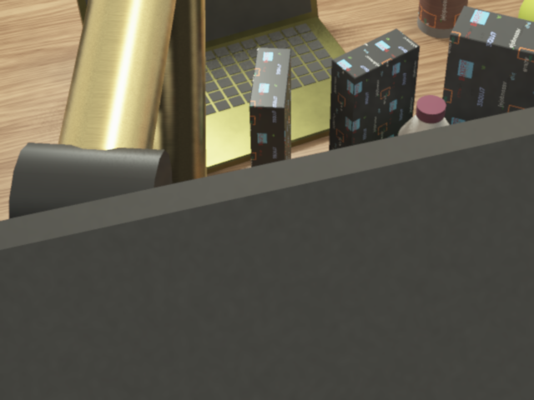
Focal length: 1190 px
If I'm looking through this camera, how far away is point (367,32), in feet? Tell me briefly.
The depth is 5.1 feet.
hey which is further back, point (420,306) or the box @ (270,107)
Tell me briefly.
It's the box @ (270,107).
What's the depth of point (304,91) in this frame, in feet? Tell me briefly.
I'd estimate 4.8 feet.
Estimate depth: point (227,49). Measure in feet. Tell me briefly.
I'd say 5.0 feet.
